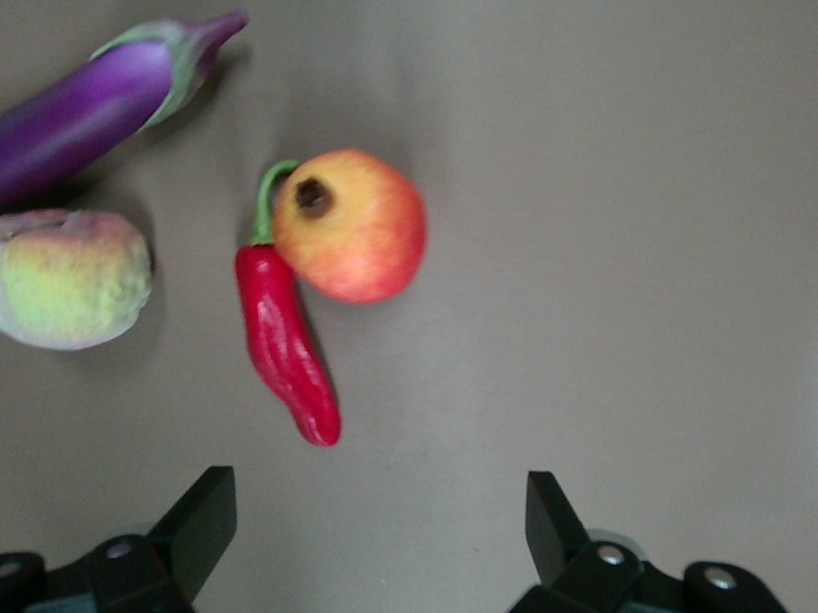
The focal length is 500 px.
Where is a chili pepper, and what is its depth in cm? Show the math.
Position in the image: (288, 346)
Edges: (259, 186), (303, 436)
Apparent span = √((303 - 259)² + (436 - 186)²) = 254 px
Physical span ≈ 15.1 cm
Distance = focal length · physical span / apparent span = 500 · 15.1 / 254 = 29.7 cm
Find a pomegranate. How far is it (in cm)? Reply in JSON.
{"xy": [348, 224], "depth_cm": 22.3}
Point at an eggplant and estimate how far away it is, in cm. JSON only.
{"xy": [104, 109], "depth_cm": 23.5}
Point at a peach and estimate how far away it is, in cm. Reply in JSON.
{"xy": [70, 277], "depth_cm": 22.9}
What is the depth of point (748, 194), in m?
0.306
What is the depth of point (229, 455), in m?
0.327
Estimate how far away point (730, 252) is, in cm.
31.5
